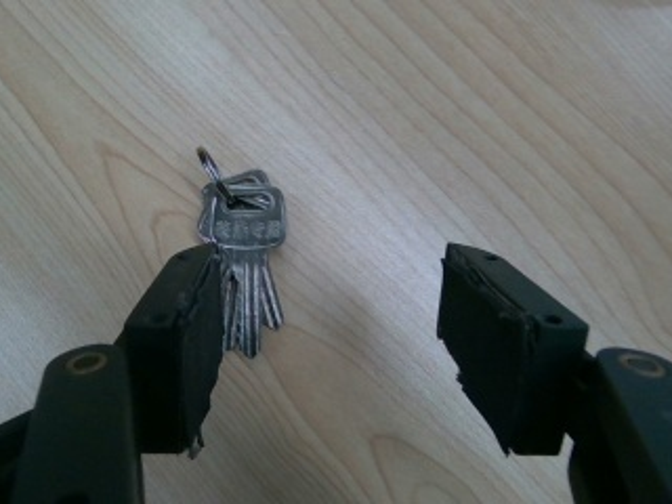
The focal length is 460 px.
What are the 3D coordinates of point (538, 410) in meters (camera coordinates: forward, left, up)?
(0.074, -0.032, -0.025)

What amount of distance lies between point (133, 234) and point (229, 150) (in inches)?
1.68

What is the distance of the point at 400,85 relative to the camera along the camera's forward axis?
0.16 metres

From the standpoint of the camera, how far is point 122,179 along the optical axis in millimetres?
146

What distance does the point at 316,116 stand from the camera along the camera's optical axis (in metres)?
0.16

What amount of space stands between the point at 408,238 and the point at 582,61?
9.3 cm

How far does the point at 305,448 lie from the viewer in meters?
0.14

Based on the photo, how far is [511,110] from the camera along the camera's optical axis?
0.17 metres

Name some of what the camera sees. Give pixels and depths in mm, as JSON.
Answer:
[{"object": "keys", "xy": [240, 246], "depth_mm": 137}]

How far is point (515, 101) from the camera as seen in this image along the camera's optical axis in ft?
0.55

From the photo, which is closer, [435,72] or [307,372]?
[307,372]

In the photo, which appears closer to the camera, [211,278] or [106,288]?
[211,278]

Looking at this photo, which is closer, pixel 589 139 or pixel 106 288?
pixel 106 288

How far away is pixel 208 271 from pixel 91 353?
1.06 inches

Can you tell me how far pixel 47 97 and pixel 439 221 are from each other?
0.14 meters

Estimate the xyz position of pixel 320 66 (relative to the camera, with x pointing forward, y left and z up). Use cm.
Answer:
(16.1, 0.6, 6.5)

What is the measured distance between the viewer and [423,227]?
0.16m

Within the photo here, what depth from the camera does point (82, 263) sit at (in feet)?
0.46
